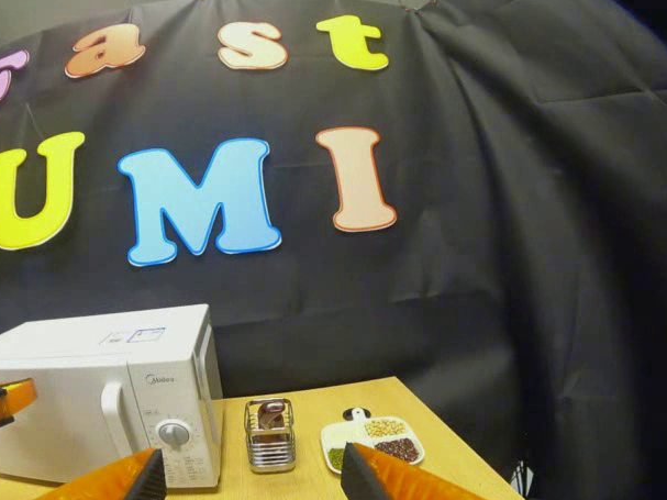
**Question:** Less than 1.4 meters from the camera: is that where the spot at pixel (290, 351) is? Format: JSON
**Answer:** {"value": true}

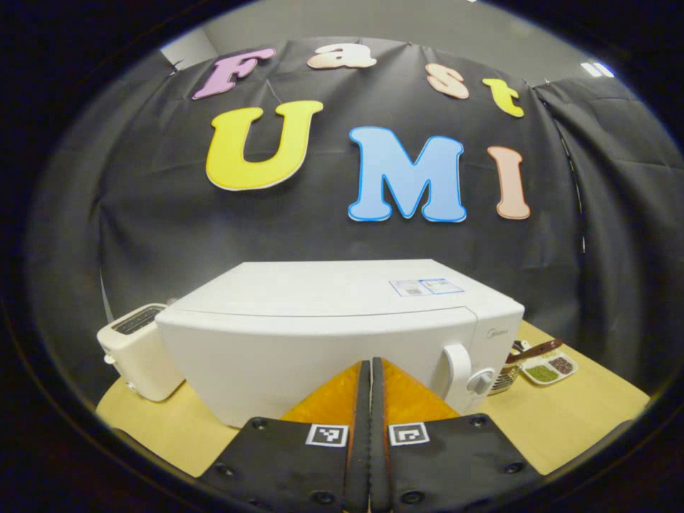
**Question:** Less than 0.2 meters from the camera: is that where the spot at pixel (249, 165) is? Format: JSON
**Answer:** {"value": false}

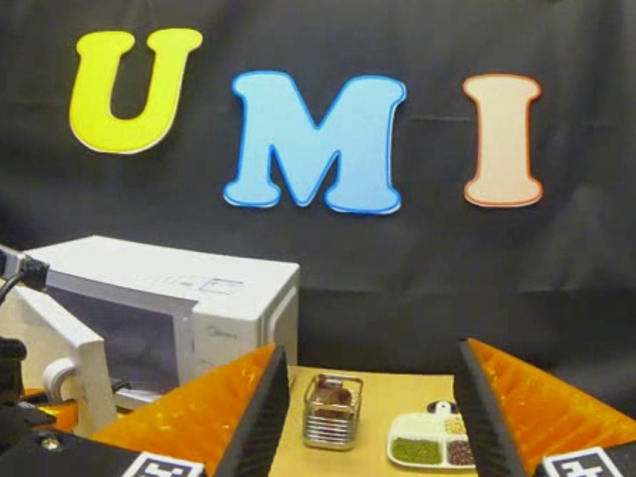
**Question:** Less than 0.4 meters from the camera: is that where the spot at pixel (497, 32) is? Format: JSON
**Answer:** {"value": false}

